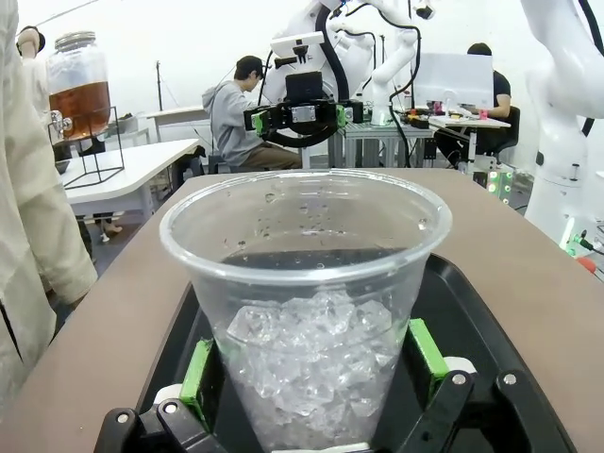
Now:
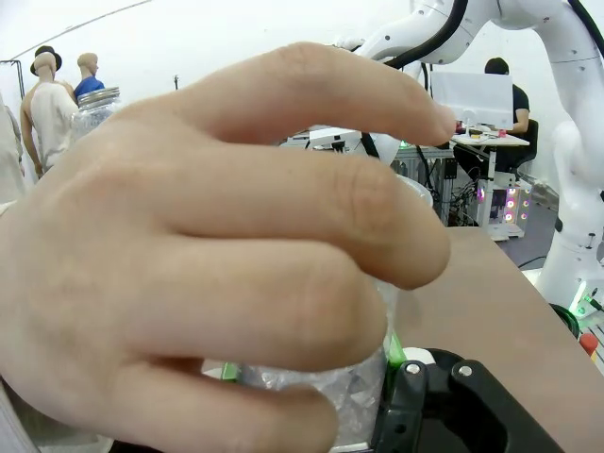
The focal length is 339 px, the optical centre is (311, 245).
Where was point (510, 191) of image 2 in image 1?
[491, 174]
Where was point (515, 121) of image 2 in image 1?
[496, 104]
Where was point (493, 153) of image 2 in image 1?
[473, 134]
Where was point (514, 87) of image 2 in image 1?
[496, 72]
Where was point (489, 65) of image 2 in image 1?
[472, 49]
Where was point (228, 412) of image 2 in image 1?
out of view
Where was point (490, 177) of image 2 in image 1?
[470, 159]
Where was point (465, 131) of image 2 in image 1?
[445, 113]
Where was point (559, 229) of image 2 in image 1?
[540, 163]
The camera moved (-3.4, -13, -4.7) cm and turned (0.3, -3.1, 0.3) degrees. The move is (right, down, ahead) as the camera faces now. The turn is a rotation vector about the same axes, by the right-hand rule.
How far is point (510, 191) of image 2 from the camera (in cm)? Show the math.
Same point in image 1: (491, 174)
Lens distortion: too large to triangulate
Depth by eye ≈ 242.2 cm
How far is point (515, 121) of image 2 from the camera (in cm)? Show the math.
Same point in image 1: (496, 104)
Lens distortion: too large to triangulate
Depth by eye ≈ 242.0 cm
